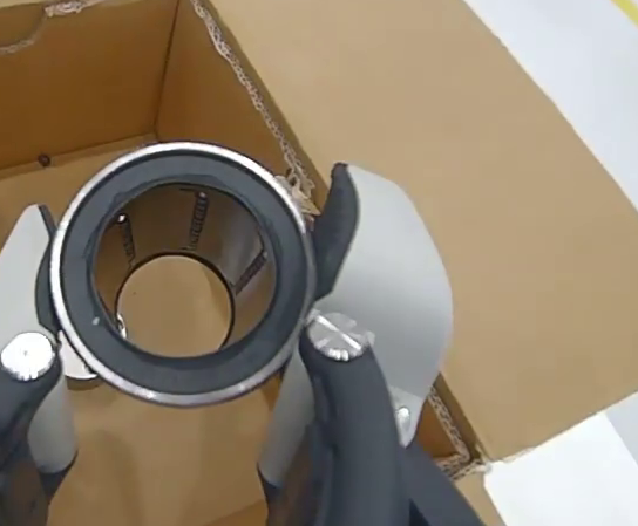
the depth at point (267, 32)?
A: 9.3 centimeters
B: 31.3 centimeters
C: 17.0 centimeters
B: 31.3 centimeters
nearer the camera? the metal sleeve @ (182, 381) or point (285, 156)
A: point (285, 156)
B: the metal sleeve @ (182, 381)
B: the metal sleeve @ (182, 381)
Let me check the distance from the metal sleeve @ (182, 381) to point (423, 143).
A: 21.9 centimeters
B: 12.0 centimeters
A: 21.9 centimeters
